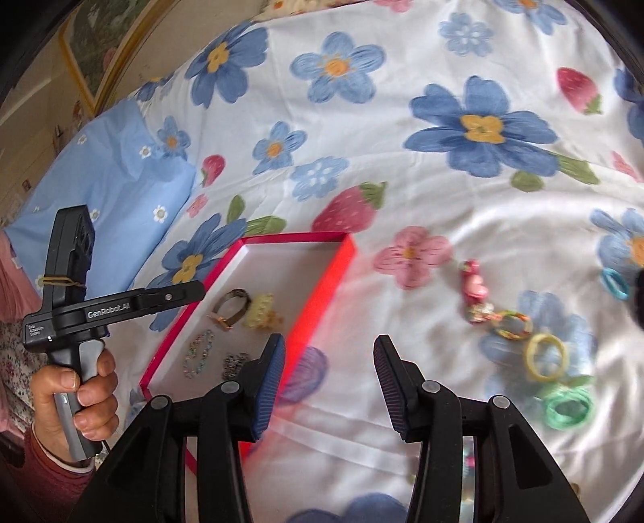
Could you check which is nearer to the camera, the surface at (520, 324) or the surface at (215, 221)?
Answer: surface at (520, 324)
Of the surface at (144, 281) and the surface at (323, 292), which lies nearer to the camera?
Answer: surface at (323, 292)
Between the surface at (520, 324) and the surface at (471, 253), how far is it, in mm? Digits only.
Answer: 85
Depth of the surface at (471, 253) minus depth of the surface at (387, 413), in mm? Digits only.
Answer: 55
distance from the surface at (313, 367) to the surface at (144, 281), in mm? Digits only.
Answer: 519
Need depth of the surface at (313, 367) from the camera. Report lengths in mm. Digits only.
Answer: 201
